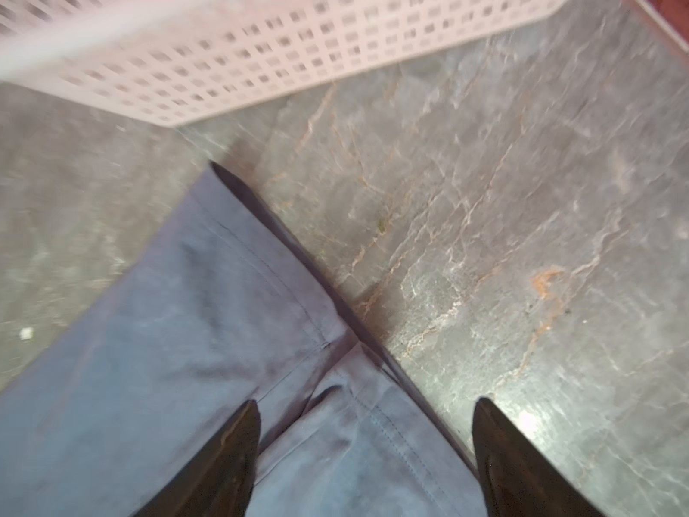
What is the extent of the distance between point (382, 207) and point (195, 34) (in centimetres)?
11.9

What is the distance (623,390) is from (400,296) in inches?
5.11

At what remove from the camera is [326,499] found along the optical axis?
17.1 cm

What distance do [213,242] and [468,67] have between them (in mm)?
192

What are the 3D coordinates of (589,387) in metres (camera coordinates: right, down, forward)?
(0.137, 0.067, 0.154)

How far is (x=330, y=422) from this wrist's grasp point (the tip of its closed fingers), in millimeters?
91

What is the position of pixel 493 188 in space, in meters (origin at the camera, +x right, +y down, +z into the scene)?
(0.093, -0.041, 0.173)

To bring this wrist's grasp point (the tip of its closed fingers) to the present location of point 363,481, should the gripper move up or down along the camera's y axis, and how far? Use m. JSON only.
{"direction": "down", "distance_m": 0.072}

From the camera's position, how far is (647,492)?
0.145m

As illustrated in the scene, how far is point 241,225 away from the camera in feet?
0.599

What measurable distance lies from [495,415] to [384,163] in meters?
0.147

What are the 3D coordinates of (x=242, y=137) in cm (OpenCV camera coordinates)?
(-7.0, -7.9, 20.5)

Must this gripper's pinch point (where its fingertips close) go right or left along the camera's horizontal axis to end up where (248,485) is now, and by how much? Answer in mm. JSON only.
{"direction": "left", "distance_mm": 33}

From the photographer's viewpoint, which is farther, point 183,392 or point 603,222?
point 183,392

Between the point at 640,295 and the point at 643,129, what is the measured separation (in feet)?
0.305

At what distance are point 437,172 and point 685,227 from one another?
5.58 inches

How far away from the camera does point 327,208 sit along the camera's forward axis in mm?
190

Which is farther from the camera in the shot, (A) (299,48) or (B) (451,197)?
(B) (451,197)

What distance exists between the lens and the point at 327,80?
0.191m

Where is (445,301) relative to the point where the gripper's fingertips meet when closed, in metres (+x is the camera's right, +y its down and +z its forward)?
(0.056, -0.025, 0.076)

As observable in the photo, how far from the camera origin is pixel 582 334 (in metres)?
0.157

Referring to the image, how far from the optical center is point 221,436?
0.260 ft

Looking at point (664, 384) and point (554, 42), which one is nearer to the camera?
point (664, 384)

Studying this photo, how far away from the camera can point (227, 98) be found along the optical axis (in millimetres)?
183

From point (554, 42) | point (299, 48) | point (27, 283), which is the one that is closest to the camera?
point (299, 48)

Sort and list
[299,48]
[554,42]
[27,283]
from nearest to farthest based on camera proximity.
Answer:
1. [299,48]
2. [554,42]
3. [27,283]

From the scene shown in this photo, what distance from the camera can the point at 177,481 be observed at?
0.220ft
